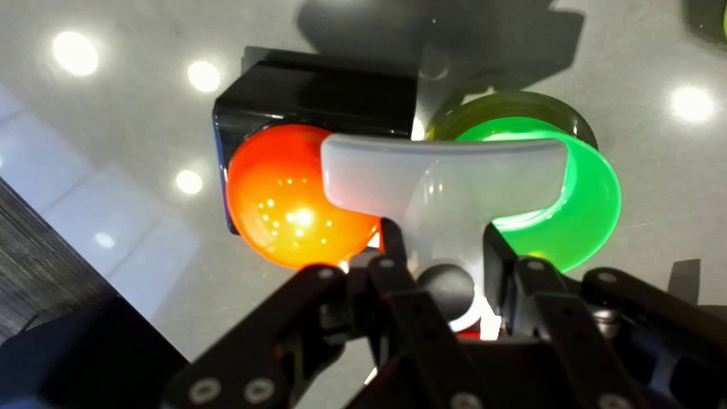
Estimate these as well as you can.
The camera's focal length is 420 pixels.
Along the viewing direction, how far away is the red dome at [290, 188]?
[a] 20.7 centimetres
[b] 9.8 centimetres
[a]

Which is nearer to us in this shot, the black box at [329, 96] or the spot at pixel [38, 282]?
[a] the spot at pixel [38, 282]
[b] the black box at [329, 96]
[b]

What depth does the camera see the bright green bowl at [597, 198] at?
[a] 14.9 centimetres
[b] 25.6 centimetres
[b]

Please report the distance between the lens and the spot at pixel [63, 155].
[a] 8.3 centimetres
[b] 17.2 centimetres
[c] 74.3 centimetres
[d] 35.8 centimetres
[d]

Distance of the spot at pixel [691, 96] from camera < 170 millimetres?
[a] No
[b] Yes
[a]

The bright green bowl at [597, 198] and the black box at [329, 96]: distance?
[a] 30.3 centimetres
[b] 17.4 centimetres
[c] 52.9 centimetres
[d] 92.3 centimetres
[b]

